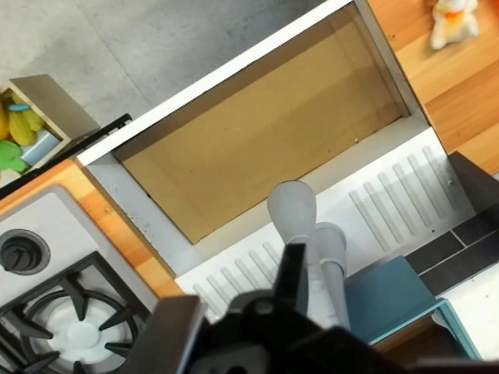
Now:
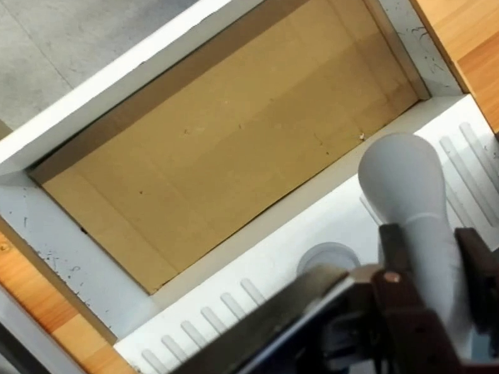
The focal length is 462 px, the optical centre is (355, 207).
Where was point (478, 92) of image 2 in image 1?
[437, 126]
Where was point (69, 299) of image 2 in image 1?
[147, 246]
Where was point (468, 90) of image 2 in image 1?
[431, 124]
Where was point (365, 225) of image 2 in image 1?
[351, 213]
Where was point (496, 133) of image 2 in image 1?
[448, 155]
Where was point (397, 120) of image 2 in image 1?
[384, 129]
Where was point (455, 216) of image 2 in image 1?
[415, 210]
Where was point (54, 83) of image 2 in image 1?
[98, 50]
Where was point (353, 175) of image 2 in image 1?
[346, 177]
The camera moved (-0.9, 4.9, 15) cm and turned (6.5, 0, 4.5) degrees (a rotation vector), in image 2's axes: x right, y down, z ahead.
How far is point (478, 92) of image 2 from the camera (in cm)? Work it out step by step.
Match in image 1: (437, 126)
Lens distortion: small
Without the rotation = (437, 126) rotated by (-6.5, 0, -4.5) degrees = (431, 173)
Disparity in y = 173 - 92 = 81 px
Pixels from centre = 173 - 207 = -34 px
Depth = (focal length * move down - pixels from centre * move ahead) / disparity = (462 * 4.9 - (-34) * 15) / 81 = (2263.8 - (-510)) / 81 = 2773.8 / 81 = 34.2 cm
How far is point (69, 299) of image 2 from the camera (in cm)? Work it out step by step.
Match in image 1: (147, 246)
Lens distortion: small
Without the rotation = (147, 246) rotated by (-6.5, 0, -4.5) degrees = (149, 316)
Disparity in x = 149 - 69 = 80 px
Pixels from centre = 149 - 355 = -206 px
Depth = (focal length * move right - pixels from centre * move ahead) / disparity = (462 * (-0.9) - (-206) * 15) / 80 = (-415.8 - (-3090)) / 80 = 2674.2 / 80 = 33.4 cm
